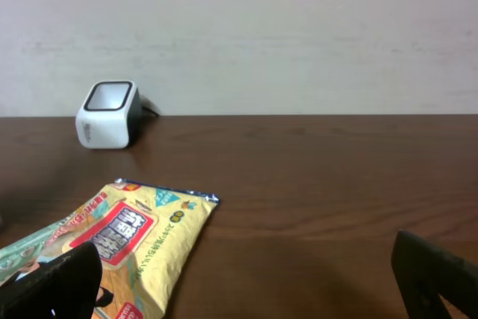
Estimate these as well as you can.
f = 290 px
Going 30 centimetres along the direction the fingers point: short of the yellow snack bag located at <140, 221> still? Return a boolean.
False
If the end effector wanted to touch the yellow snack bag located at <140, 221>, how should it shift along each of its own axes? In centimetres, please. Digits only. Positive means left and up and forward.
(+10.1, -10.8, +16.6)
